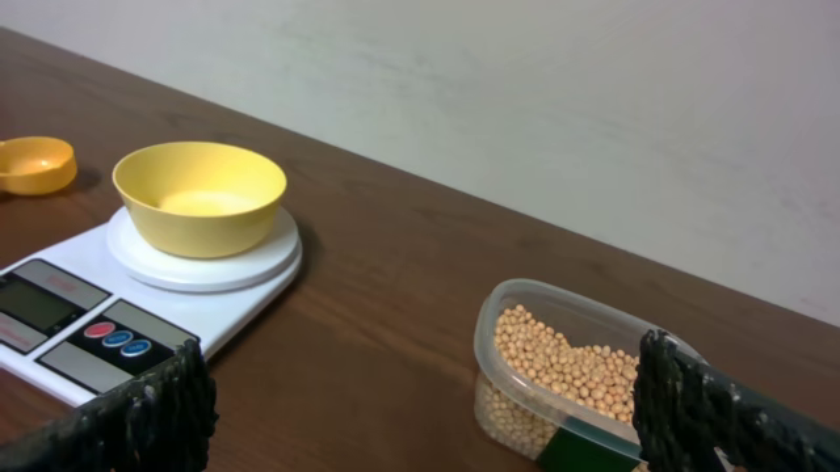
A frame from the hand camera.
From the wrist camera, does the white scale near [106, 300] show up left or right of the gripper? Left, as far as I can tell.
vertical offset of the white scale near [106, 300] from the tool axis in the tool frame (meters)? For the arm to point straight at the white scale near [106, 300], its up/down shift in the gripper's frame is 0.086 m down.
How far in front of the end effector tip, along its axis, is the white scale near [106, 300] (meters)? It's 0.163 m.
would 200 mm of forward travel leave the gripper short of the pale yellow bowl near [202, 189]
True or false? true
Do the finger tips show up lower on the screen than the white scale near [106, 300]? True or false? True.
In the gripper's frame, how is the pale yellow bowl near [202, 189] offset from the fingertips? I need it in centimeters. You'd move 18.2 cm left, 4.3 cm down and 26.7 cm forward.
